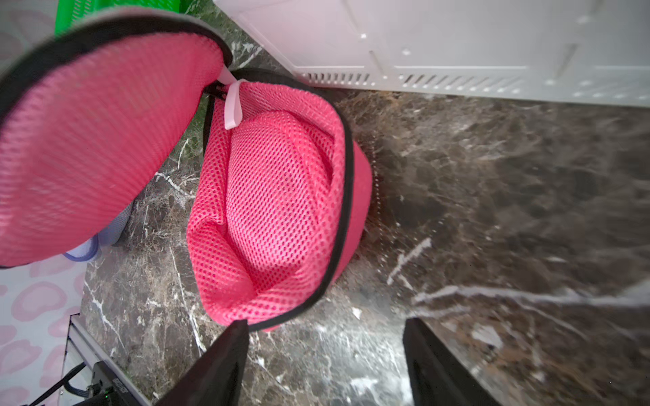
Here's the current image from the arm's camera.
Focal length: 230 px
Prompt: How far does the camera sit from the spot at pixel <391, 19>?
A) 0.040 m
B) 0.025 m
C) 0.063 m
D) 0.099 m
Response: D)

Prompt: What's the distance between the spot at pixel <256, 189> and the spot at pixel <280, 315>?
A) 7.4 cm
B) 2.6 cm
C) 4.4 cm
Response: A)

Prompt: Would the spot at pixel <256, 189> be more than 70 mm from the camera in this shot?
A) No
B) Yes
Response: B)

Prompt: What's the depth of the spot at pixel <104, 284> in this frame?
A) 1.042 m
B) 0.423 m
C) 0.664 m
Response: B)

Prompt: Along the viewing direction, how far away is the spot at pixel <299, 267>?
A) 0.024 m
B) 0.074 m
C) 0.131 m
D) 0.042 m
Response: C)

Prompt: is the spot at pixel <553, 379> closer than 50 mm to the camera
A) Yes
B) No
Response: B)

